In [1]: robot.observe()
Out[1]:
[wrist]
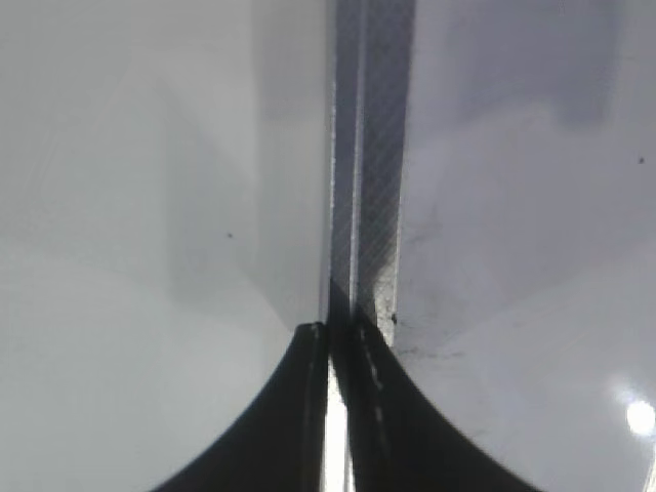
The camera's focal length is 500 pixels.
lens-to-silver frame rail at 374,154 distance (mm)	110
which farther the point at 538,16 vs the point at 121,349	point at 121,349
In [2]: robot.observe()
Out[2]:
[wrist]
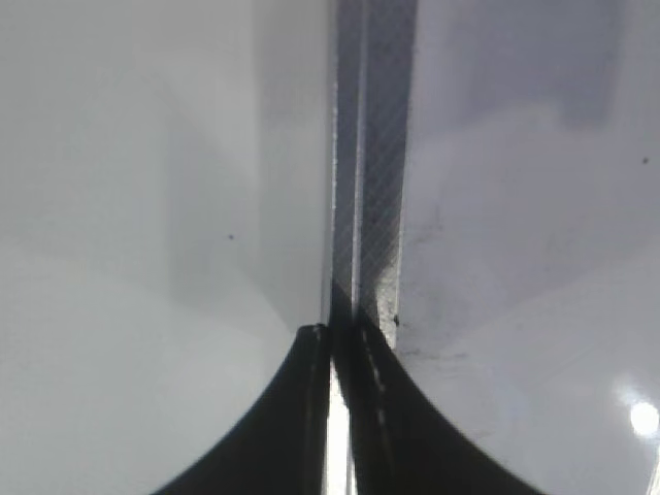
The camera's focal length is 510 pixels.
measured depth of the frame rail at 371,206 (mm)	114
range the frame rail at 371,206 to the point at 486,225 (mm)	27
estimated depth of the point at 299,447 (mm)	71
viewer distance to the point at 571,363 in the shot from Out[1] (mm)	128
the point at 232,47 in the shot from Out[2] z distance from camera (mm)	105
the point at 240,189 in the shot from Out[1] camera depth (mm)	114
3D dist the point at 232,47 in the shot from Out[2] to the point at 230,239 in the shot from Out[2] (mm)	42
